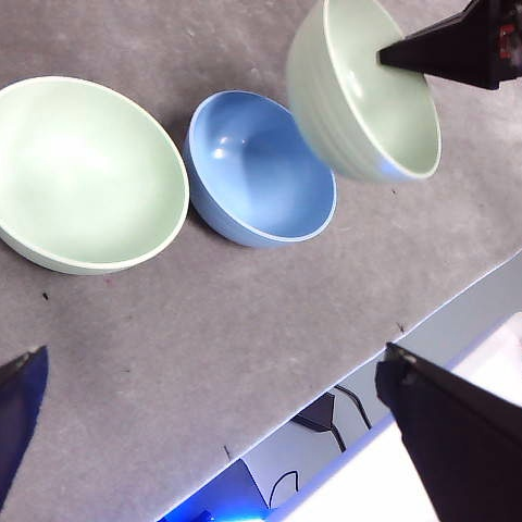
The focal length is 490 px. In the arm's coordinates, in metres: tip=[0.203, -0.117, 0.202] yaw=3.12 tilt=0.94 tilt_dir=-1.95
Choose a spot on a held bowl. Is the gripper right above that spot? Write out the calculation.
Held bowl: pixel (360, 91)
Spot straight below the gripper: (71, 455)
Offset right in the image ≈ 0.171 m
Offset up in the image ≈ 0.267 m
Image right, in the arm's axes = (cos(yaw), sin(yaw)) = (cos(3.12), sin(3.12)) = (-1.000, 0.022)
Image up, in the arm's axes = (-sin(yaw), cos(yaw)) = (-0.022, -1.000)
Move = offset right * image right + offset up * image up = 0.171 * (-1.000, 0.022) + 0.267 * (-0.022, -1.000) = (-0.177, -0.263) m
New position = tip + move = (0.203, -0.117) + (-0.177, -0.263) = (0.026, -0.380) m
Distance to move = sqrt((-0.177)^2 + (-0.263)^2) = 0.317 m
Lined up (within 0.02 m)? 0.317 >= 0.02, so no
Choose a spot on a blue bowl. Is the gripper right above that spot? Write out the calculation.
Blue bowl: pixel (262, 168)
Spot straight below the gripper: (71, 455)
Offset right in the image ≈ 0.133 m
Offset up in the image ≈ 0.245 m
Image right, in the arm's axes = (cos(yaw), sin(yaw)) = (cos(3.12), sin(3.12)) = (-1.000, 0.022)
Image up, in the arm's axes = (-sin(yaw), cos(yaw)) = (-0.022, -1.000)
Move = offset right * image right + offset up * image up = 0.133 * (-1.000, 0.022) + 0.245 * (-0.022, -1.000) = (-0.138, -0.242) m
New position = tip + move = (0.203, -0.117) + (-0.138, -0.242) = (0.065, -0.359) m
Distance to move = sqrt((-0.138)^2 + (-0.242)^2) = 0.279 m
Lined up (within 0.02 m)? 0.279 >= 0.02, so no
